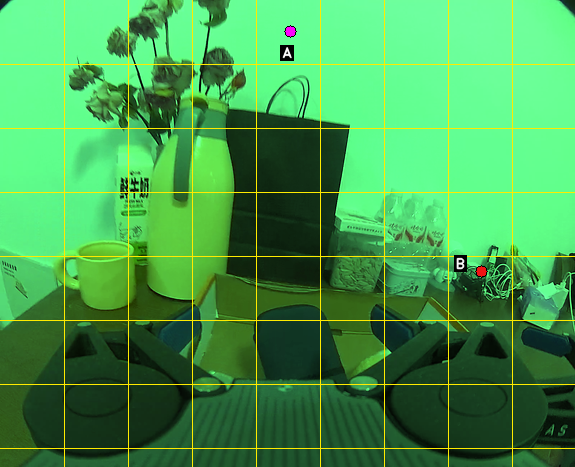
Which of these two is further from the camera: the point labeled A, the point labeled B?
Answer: The point labeled B
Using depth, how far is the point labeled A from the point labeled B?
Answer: 0.788 m
